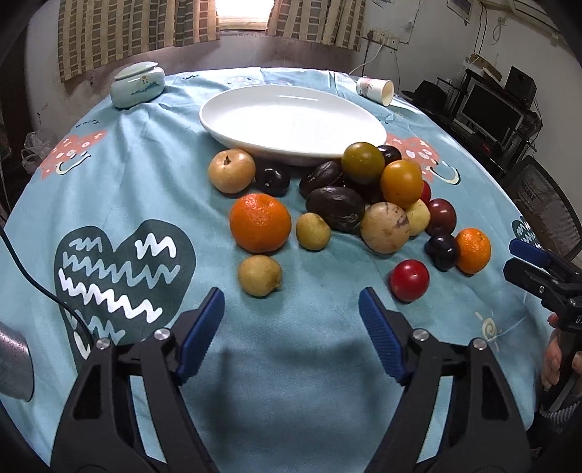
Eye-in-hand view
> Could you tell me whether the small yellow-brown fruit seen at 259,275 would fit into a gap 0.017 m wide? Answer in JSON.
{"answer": false}
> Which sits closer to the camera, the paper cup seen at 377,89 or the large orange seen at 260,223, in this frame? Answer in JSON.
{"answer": "large orange"}
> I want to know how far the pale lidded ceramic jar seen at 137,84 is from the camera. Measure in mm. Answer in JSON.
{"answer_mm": 303}
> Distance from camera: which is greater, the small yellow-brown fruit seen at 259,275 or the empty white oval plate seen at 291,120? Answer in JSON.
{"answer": "empty white oval plate"}
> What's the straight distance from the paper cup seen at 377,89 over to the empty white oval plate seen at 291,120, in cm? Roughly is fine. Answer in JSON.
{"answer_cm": 30}
